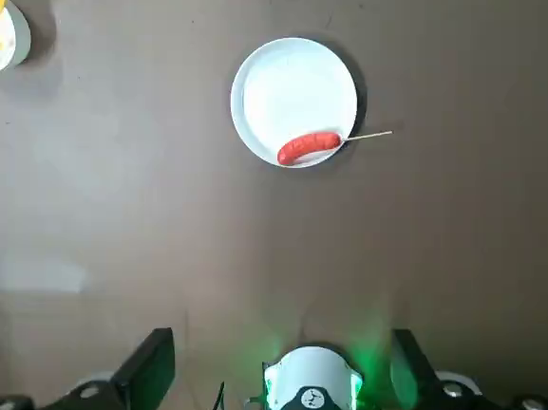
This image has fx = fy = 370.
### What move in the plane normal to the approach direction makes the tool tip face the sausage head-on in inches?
Right: 0.8 in; up: 3.9 in.

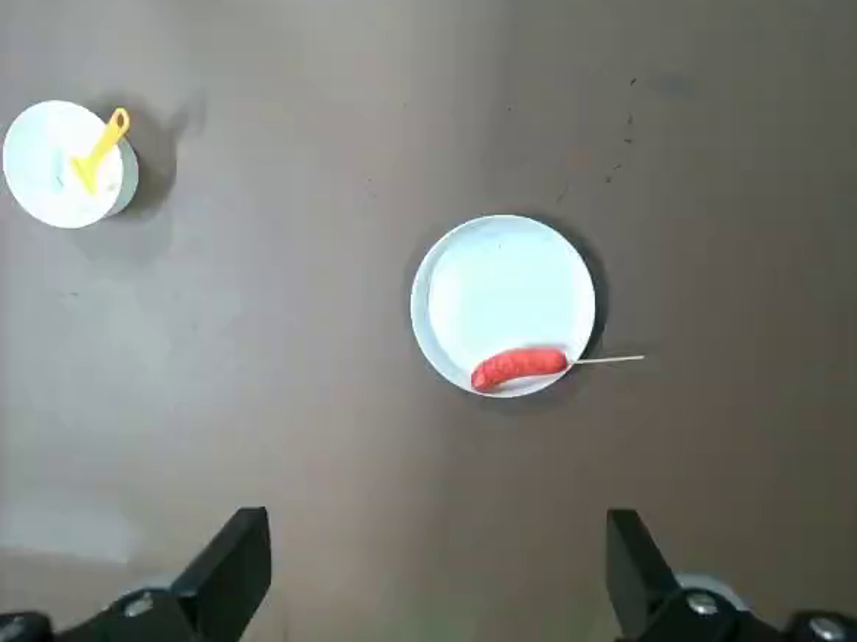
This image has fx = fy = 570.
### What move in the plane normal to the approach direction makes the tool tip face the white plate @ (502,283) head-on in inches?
Right: 1.5 in; up: 1.4 in.

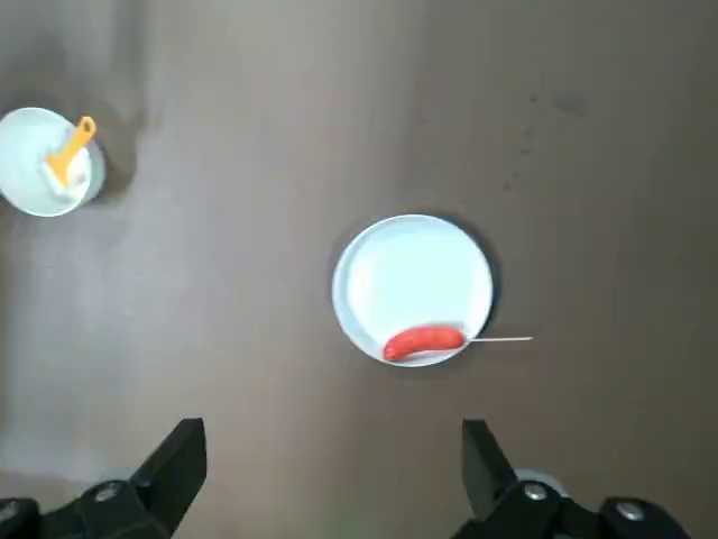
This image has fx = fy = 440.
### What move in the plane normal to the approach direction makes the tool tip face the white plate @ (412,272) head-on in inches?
Right: 2.7 in; up: 0.4 in.

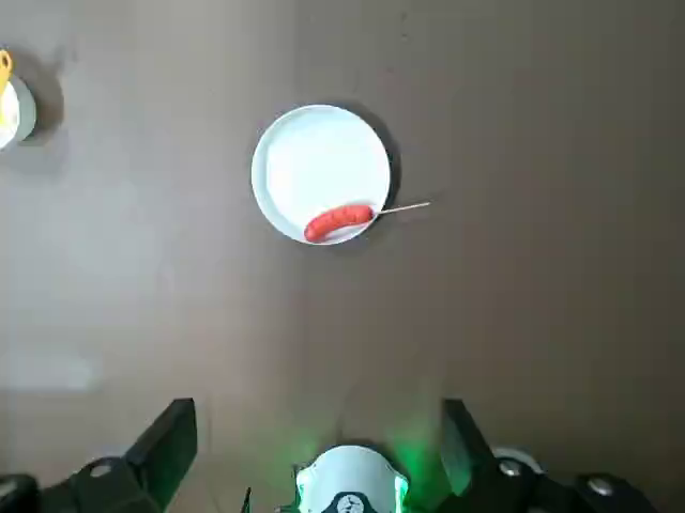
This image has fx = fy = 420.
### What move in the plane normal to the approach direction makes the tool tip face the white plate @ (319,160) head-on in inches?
Left: 1.0 in; up: 5.4 in.

